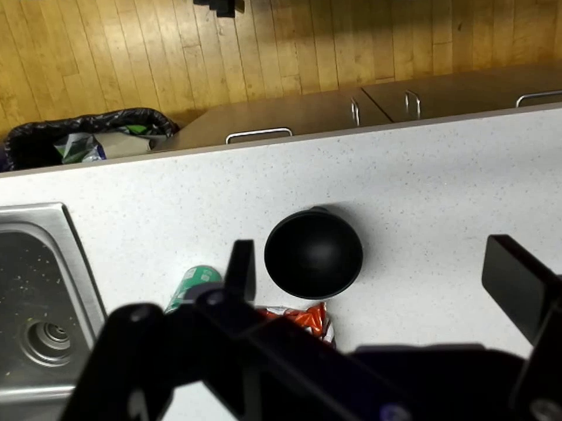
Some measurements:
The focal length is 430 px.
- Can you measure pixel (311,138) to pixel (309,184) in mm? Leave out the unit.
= 60
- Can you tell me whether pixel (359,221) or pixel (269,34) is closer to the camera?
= pixel (359,221)
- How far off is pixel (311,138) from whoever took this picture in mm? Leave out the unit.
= 537
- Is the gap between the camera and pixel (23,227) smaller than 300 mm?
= no
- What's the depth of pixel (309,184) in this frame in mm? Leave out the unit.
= 556
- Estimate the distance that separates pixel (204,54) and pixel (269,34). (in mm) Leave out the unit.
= 213
